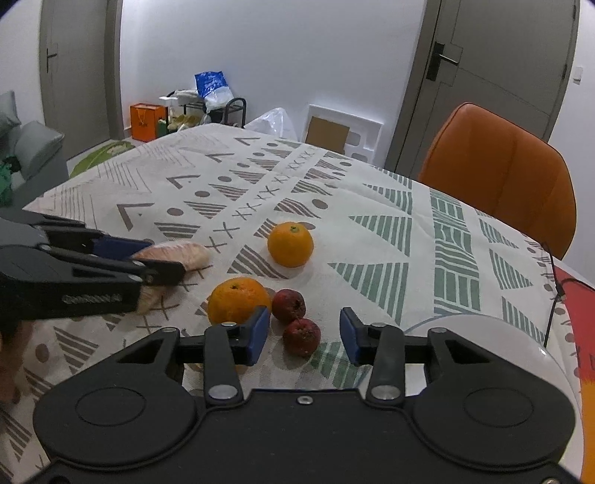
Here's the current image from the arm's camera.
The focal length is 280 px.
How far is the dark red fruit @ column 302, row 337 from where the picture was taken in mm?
around 167 mm

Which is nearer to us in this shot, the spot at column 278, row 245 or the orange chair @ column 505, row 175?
the spot at column 278, row 245

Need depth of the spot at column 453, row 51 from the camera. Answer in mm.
around 1030 mm

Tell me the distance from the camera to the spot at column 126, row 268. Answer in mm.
around 135 mm

